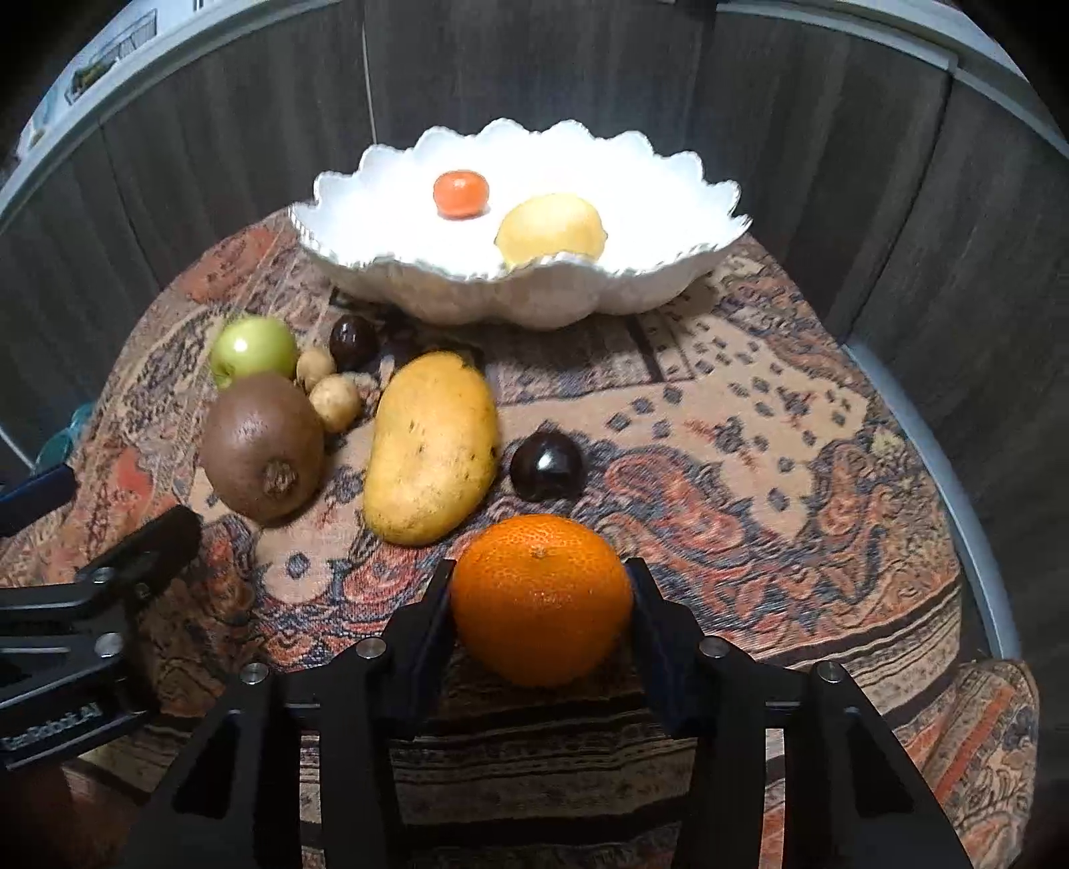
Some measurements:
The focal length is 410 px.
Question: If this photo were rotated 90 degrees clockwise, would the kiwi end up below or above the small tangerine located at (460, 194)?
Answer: above

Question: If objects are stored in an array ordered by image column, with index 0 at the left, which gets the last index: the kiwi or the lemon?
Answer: the lemon

